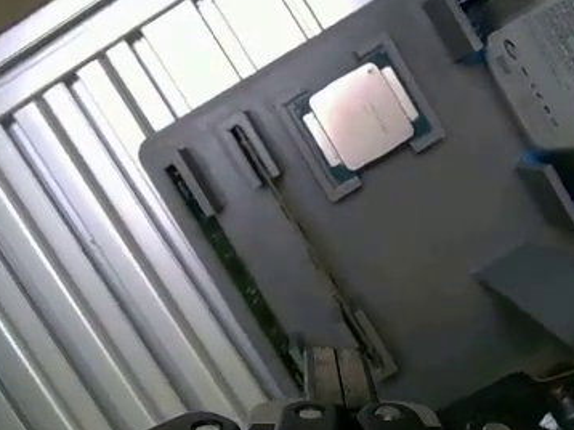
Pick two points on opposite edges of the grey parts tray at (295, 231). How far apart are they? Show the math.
Actual size ≈ 16.9 cm
Opposite edges: (238, 316), (523, 144)
Size in the image = √((523 − 238)² + (316 − 144)²) = 333 px
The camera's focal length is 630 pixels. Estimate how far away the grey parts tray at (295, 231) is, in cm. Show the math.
Distance = focal length × actual size ÷ size in the image = 630 × 16.9 ÷ 333 = 32.0 cm
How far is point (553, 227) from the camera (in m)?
0.317
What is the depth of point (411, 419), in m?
0.111
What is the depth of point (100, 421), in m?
0.338
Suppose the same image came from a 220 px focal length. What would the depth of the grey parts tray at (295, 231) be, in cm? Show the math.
Distance = focal length × actual size ÷ size in the image = 220 × 16.9 ÷ 333 = 11.2 cm
